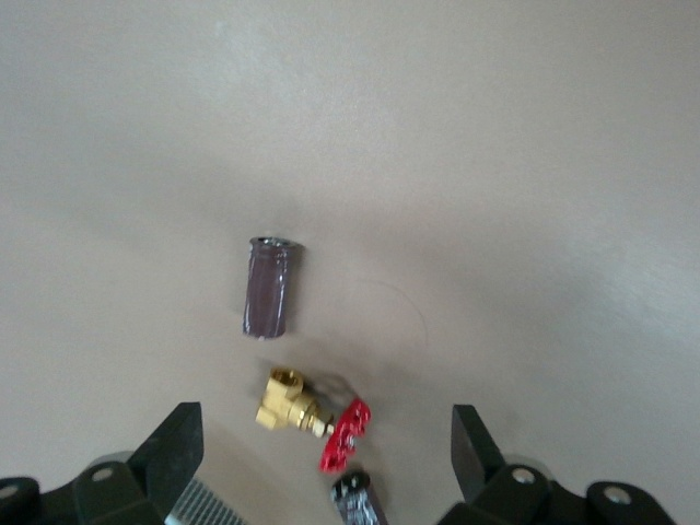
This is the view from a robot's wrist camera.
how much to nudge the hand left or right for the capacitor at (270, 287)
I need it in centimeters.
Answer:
Left 4.1 centimeters
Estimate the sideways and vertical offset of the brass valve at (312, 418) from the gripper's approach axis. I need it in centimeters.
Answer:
Left 1.7 centimeters; down 4.8 centimeters
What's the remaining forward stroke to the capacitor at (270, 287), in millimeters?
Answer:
~104 millimeters
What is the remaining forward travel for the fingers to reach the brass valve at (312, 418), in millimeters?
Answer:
~113 millimeters
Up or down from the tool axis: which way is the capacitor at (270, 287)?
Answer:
Up
